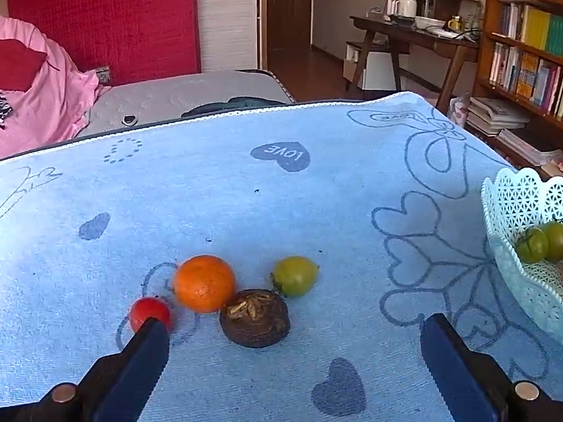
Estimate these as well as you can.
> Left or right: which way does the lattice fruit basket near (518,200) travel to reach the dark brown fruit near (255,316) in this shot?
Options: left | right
left
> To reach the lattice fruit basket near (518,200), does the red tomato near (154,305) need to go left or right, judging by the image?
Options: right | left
right
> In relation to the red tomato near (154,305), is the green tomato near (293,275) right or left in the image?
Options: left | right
right
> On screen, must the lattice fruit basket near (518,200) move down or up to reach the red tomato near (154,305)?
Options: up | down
down
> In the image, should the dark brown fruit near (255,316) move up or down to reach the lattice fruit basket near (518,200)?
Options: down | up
up
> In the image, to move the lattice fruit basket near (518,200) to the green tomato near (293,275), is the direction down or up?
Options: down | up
down
